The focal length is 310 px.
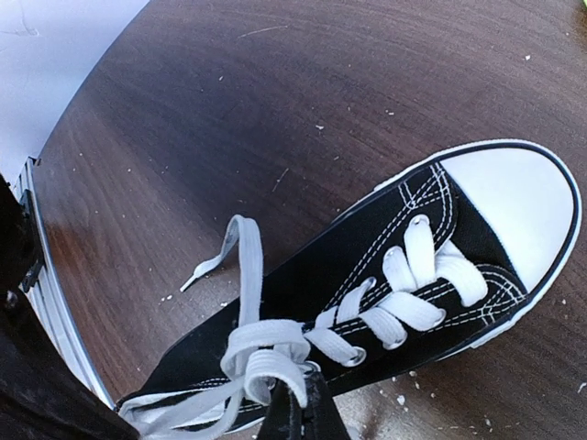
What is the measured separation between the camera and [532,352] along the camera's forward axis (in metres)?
0.12

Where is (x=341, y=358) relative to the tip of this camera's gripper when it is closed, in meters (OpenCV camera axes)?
(0.013, -0.006, 0.007)

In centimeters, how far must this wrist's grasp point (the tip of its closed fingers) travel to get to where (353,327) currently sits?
2.7

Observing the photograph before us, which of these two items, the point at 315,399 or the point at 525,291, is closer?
the point at 315,399

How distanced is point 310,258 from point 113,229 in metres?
0.21

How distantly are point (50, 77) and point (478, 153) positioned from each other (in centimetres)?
63.7

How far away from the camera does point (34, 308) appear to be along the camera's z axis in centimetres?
29.4

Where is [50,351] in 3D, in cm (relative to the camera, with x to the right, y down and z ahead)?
(-8.6, 4.6, 7.7)

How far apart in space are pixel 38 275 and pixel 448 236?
18.10 inches

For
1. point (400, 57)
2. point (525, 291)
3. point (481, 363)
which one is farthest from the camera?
point (400, 57)

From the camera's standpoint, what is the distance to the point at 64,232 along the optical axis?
30.5cm

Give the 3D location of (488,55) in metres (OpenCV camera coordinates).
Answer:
(0.131, -0.112, 0.166)

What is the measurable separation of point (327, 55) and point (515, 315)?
0.21 metres

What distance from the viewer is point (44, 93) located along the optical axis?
1.326ft

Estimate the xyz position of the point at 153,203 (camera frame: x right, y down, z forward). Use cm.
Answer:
(-12.2, -1.3, 24.5)

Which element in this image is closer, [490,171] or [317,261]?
[490,171]

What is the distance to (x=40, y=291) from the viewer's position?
302 millimetres

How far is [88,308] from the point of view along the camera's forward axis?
0.25m

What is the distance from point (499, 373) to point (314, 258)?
0.371 ft

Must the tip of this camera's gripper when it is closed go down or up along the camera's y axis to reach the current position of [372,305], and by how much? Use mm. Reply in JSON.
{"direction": "up", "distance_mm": 22}

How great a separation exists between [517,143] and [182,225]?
0.719ft

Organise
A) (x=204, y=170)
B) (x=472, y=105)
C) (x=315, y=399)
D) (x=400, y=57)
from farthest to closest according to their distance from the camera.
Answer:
(x=204, y=170) > (x=400, y=57) > (x=472, y=105) > (x=315, y=399)

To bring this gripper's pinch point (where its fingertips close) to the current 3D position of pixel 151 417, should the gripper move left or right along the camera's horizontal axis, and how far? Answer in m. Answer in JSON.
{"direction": "left", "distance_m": 0.075}

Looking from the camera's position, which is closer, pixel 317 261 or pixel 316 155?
pixel 317 261

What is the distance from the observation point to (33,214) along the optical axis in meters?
0.36

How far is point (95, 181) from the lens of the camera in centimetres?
30.0

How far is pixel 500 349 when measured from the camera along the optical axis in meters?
0.12
